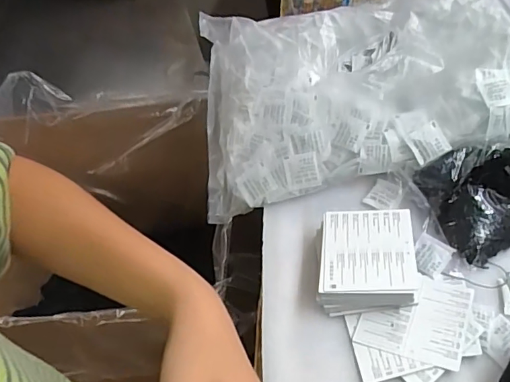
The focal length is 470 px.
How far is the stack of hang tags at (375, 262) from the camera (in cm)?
47.9
